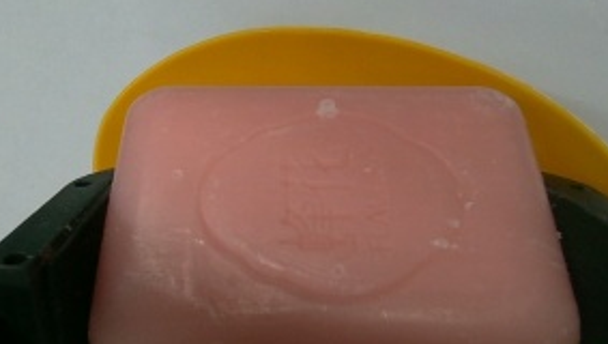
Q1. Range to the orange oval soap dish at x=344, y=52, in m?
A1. Its depth is about 0.113 m.

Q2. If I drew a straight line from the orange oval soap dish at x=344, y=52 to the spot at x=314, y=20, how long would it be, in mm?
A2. ~73 mm

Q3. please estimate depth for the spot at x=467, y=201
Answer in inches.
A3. Close to 3.1 in.

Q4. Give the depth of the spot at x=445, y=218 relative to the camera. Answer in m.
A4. 0.077 m from the camera.

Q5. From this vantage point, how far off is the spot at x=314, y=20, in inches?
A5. Its depth is about 7.1 in.

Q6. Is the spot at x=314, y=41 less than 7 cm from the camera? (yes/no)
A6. No.

